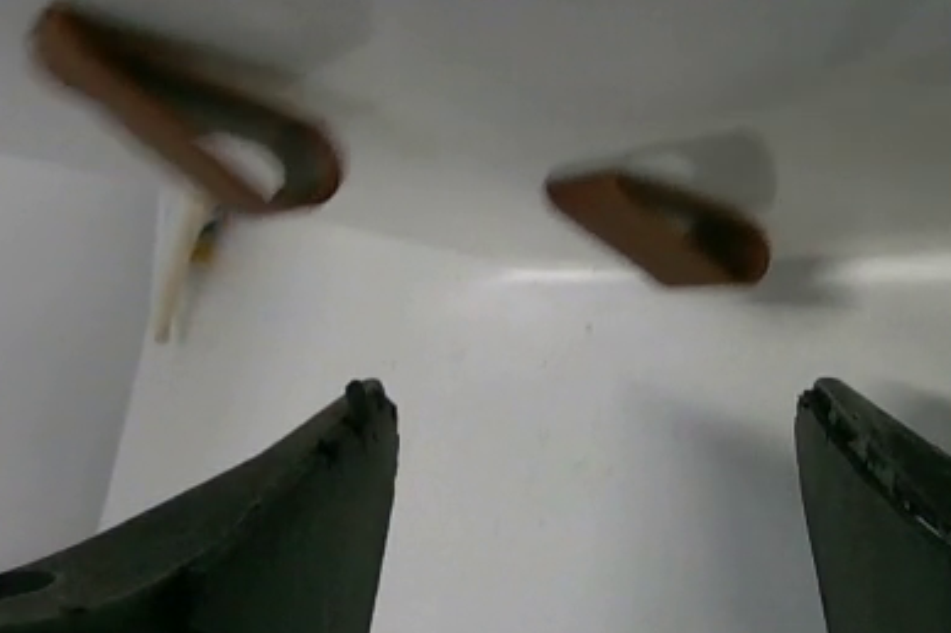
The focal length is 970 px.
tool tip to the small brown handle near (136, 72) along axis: 0.9cm
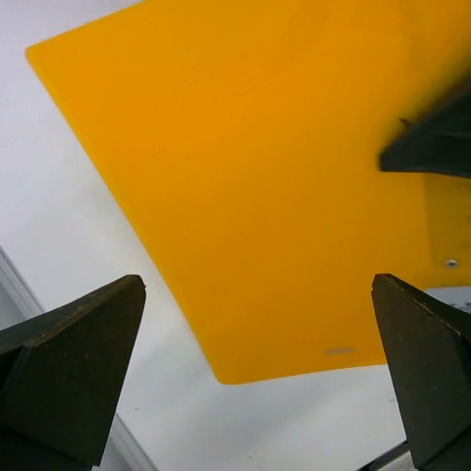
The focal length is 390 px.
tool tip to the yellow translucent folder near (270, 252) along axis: 7.7cm
